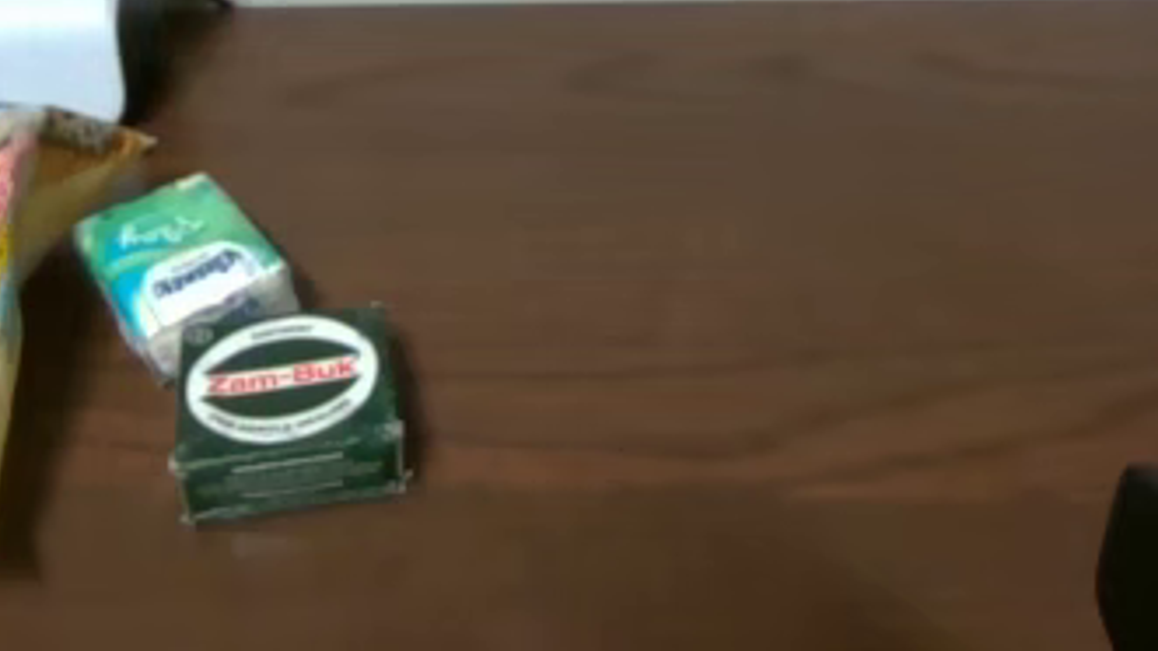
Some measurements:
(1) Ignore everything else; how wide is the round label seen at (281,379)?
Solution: It's about 0.055 m across.
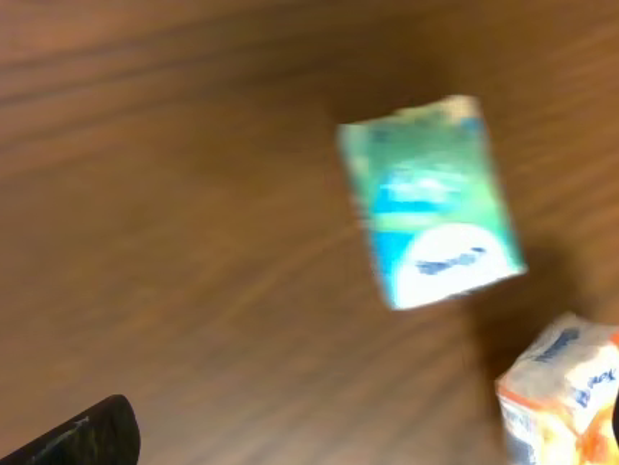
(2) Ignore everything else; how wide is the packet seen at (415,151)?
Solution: It's about 0.054 m across.
